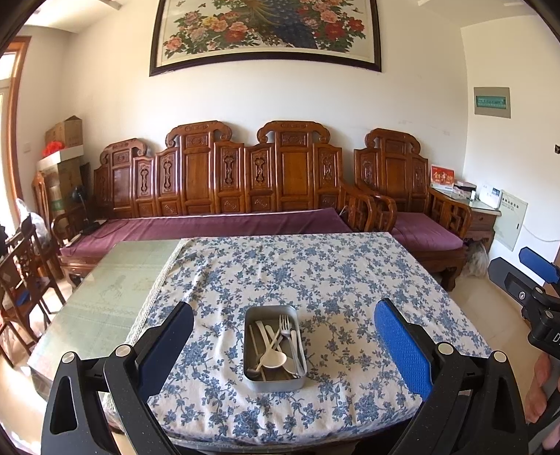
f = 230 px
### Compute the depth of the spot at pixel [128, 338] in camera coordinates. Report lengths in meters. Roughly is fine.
around 0.44 m

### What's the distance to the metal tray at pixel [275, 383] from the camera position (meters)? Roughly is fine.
around 0.34 m

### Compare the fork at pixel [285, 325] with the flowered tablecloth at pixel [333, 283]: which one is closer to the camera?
the fork

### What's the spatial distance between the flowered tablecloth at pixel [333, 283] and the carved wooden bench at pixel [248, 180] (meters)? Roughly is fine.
around 1.09 m

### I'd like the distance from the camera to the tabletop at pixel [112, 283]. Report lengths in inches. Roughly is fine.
around 26 in

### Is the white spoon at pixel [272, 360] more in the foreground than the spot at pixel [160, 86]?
yes

